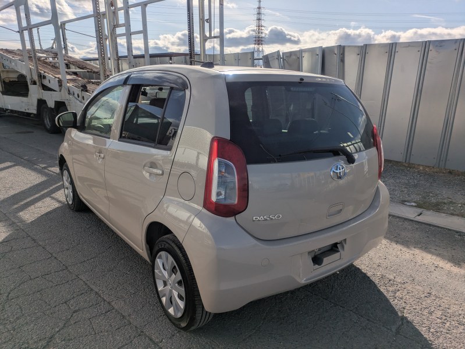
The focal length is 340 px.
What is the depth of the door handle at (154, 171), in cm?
177.0
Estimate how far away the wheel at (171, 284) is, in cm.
191.8
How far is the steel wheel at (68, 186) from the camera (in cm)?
379.4
